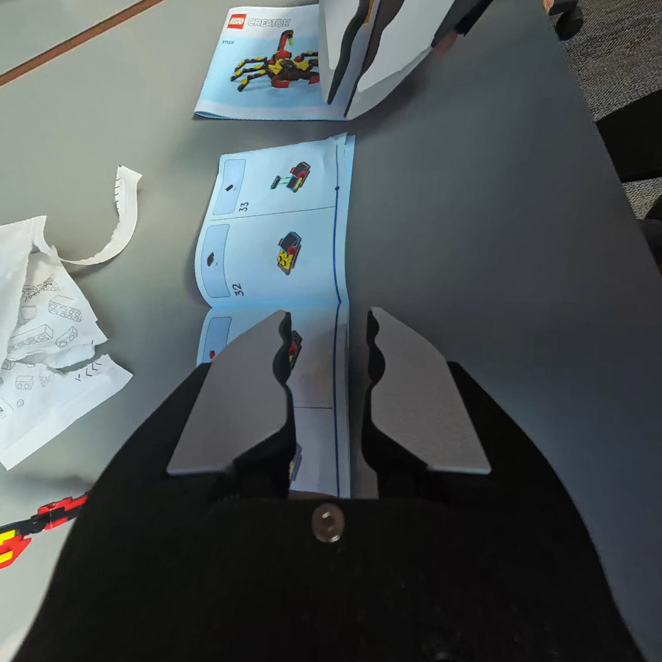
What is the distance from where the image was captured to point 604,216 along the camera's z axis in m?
0.157

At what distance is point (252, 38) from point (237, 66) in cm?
2.8

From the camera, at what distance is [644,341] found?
5.67 inches

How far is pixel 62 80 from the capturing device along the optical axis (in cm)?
28.7

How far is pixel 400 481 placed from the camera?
0.193ft

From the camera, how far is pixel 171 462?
0.062 meters

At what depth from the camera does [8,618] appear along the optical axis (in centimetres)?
20.4

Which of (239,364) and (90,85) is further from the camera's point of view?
(90,85)

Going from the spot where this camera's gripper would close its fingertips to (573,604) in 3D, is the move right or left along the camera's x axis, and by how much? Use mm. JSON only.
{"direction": "right", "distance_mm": 38}

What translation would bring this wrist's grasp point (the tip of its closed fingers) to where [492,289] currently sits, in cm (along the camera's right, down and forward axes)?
(9.6, -1.5, 2.1)

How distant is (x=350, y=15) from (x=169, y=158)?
0.177 m

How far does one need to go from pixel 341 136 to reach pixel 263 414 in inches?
8.01

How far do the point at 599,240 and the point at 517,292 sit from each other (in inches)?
2.00

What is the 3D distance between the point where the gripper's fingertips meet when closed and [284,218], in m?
0.083

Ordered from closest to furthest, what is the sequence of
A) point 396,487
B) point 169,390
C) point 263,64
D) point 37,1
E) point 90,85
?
point 396,487 → point 169,390 → point 263,64 → point 90,85 → point 37,1

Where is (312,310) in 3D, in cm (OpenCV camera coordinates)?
(-1.2, -1.3, 18.0)

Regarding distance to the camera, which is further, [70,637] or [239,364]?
[239,364]

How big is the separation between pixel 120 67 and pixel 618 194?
1.388ft

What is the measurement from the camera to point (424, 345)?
0.330ft

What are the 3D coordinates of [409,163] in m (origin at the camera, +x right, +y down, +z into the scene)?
(0.053, -0.114, 0.188)

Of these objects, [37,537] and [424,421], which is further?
[37,537]

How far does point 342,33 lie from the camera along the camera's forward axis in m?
0.149

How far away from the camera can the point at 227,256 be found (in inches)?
7.28

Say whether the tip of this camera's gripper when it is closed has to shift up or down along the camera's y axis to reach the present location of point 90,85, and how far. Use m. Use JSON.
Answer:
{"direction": "up", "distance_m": 0.234}

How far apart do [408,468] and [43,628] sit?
6.6 cm

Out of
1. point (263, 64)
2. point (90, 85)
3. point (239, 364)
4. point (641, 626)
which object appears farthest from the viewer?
point (90, 85)

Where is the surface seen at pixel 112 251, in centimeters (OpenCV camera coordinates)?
(-18.2, -6.6, 23.1)
